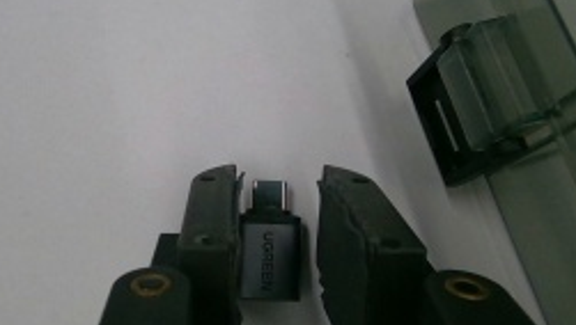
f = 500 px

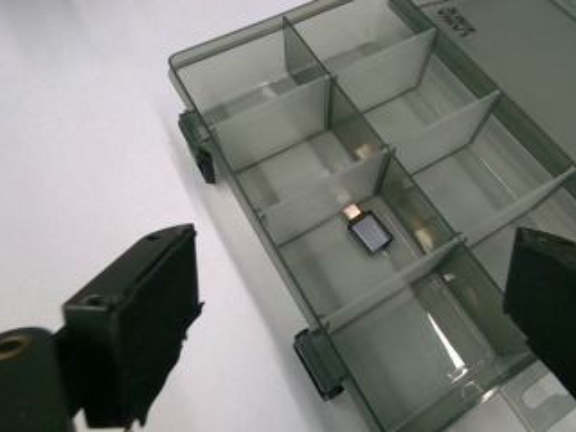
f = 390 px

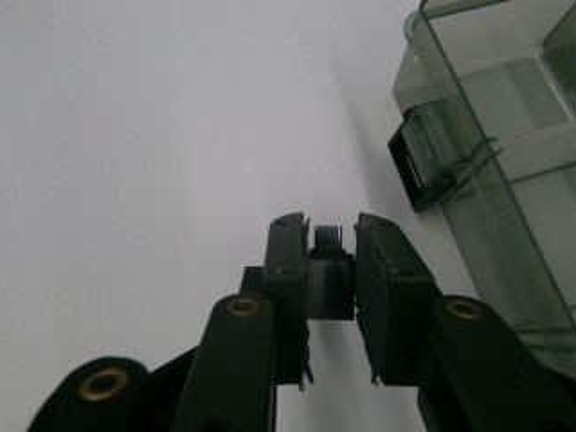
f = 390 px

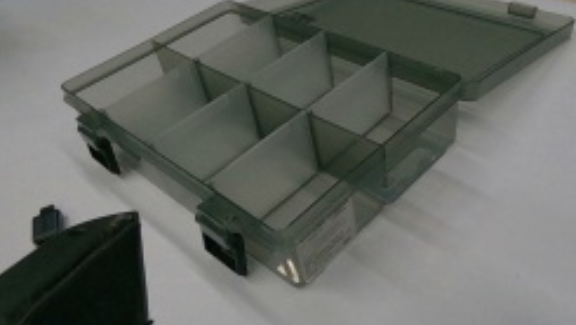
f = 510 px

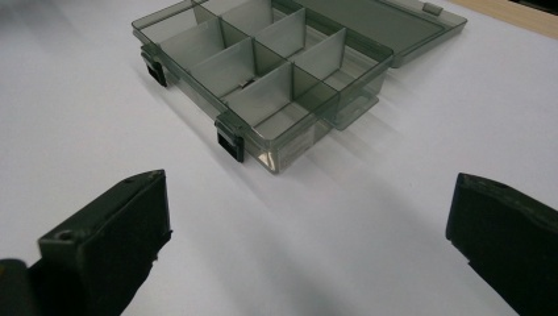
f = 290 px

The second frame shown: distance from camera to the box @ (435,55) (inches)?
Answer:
8.2in
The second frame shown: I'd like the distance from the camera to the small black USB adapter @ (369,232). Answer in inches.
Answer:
7.4in
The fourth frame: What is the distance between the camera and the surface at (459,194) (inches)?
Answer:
9.8in
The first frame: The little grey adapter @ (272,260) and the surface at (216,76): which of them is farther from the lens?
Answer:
The surface at (216,76)
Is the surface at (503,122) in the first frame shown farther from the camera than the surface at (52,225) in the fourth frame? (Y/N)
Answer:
N
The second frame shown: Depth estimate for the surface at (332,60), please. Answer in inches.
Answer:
9.6in
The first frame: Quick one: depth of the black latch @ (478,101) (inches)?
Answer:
3.9in
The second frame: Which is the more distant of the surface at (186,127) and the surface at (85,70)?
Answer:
The surface at (85,70)
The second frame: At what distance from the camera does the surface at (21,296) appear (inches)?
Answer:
7.6in
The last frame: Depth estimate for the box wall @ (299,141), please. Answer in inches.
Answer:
7.5in
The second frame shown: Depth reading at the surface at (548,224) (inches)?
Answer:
7.4in
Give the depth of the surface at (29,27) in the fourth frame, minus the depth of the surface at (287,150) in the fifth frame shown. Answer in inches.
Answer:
13.4in
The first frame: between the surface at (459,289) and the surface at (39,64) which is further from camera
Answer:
The surface at (39,64)
